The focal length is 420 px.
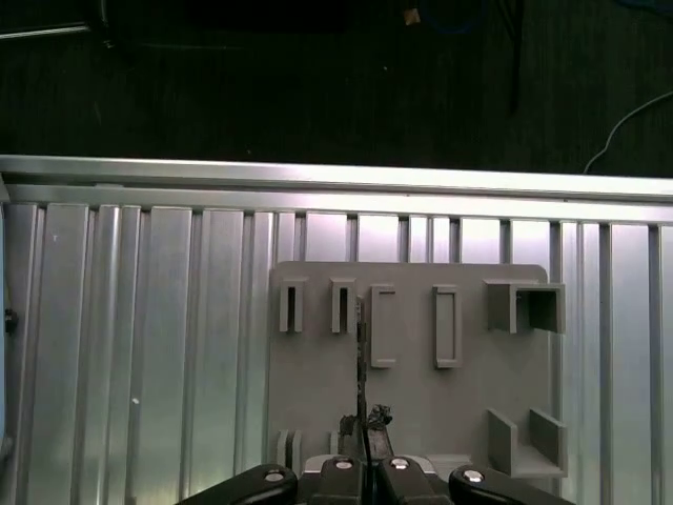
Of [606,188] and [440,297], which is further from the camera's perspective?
[606,188]

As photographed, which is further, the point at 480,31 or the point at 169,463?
the point at 480,31

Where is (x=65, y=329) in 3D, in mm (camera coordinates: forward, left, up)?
(304, 198, -53)

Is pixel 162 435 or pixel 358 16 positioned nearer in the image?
pixel 162 435

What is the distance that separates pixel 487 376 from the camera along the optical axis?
11.97 inches

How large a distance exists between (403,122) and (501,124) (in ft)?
0.880

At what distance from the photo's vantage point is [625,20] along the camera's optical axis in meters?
1.171

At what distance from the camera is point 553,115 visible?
113.5 cm

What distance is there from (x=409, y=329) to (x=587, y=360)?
5.52 inches

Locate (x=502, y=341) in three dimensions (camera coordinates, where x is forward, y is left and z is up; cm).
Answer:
(30.6, -12.3, -6.1)

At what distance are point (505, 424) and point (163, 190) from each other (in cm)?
29.2

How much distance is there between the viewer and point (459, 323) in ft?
0.963

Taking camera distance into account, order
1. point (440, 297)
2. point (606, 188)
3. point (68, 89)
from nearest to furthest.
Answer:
point (440, 297), point (606, 188), point (68, 89)

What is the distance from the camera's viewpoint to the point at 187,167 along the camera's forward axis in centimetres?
31.1

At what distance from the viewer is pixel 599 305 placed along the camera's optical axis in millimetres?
317

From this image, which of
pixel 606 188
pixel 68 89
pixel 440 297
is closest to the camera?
pixel 440 297

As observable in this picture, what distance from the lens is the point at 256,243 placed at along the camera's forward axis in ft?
1.024

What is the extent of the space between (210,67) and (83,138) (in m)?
0.390

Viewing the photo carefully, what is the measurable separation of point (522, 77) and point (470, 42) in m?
0.171

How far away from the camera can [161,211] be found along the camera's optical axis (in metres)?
0.311

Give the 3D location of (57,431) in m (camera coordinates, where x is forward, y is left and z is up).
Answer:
(0.301, 0.203, -0.127)

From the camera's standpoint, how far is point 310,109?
1116 millimetres

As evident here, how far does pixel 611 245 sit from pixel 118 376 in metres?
0.386
